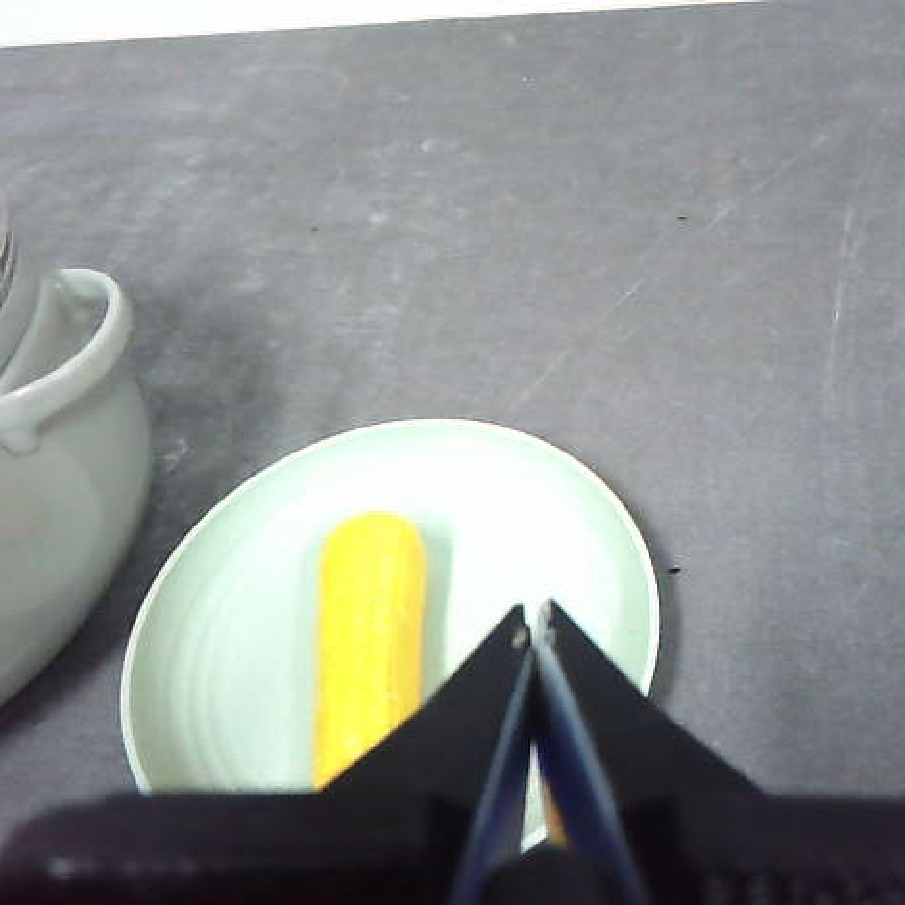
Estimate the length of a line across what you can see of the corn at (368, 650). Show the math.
Actual size ~ 3.8 cm
Endpoints: (315, 648), (421, 652)
Size in pixels = sqrt((421 - 315)**2 + (652 - 648)**2) = 106 px
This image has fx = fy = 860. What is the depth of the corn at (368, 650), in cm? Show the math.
Depth = focal length * actual size / size in pixels = 860 * 3.8 / 106 = 30.8 cm
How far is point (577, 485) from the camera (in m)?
0.364
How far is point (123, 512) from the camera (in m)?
0.351
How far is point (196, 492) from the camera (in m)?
0.411
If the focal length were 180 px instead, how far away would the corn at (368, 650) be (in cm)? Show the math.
Depth = focal length * actual size / size in pixels = 180 * 3.8 / 106 = 6.5 cm
